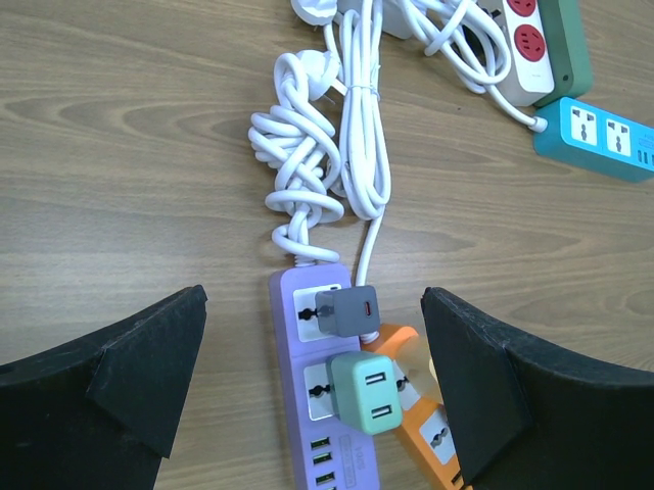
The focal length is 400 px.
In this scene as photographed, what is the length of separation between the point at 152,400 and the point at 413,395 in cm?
20.8

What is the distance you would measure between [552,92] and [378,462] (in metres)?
0.367

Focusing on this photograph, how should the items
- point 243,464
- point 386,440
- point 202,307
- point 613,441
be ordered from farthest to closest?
1. point 386,440
2. point 243,464
3. point 202,307
4. point 613,441

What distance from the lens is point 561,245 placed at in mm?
392

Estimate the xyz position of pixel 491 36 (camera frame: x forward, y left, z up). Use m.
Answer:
(0.349, -0.142, 0.189)

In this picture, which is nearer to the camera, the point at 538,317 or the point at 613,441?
the point at 613,441

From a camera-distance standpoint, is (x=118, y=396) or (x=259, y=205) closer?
(x=118, y=396)

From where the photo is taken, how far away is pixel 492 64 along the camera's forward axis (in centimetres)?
36.5

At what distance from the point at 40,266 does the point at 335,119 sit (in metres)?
0.227

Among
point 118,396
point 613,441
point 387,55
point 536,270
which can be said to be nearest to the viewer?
point 613,441

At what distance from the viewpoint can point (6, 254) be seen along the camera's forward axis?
231mm

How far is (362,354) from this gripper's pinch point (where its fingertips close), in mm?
101

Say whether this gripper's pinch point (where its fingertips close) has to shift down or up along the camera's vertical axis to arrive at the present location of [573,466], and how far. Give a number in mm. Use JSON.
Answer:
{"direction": "down", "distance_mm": 19}

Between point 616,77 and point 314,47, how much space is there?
376 millimetres

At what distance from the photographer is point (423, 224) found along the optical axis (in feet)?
1.105

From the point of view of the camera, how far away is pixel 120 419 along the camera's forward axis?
0.296ft

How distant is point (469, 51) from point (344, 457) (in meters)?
0.344

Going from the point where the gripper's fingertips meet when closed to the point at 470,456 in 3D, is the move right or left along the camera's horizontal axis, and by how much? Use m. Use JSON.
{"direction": "right", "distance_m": 0.043}

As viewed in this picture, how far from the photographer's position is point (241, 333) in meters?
0.272

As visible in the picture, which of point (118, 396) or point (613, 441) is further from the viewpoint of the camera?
point (118, 396)

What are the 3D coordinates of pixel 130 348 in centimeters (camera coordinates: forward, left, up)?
(9.5, 4.8, -2.3)

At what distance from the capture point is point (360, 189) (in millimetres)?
274

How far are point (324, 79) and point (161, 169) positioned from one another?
0.125m

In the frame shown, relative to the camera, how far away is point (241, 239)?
11.04 inches

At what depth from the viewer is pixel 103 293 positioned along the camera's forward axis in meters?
0.246

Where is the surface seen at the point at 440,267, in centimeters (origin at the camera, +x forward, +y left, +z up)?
(33.8, -9.4, -1.4)

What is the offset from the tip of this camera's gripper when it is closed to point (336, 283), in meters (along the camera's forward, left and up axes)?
(0.111, -0.010, -0.005)
